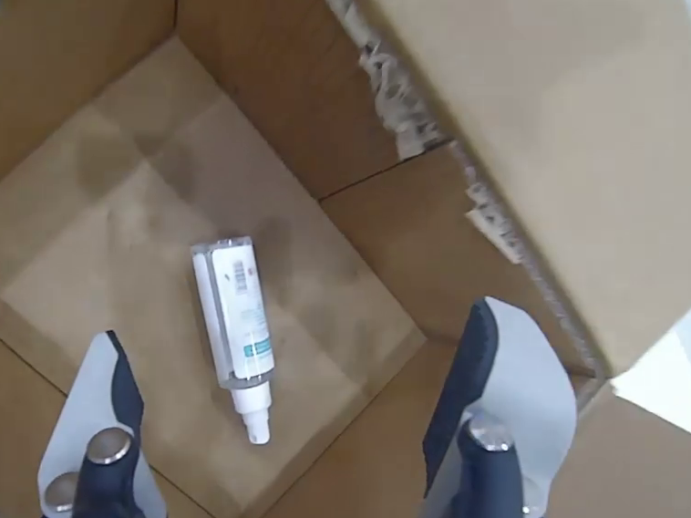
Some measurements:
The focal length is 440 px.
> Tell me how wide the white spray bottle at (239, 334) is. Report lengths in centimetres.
3.9 centimetres
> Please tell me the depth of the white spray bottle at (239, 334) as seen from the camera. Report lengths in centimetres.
28.0 centimetres
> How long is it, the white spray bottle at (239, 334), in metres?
0.140 metres
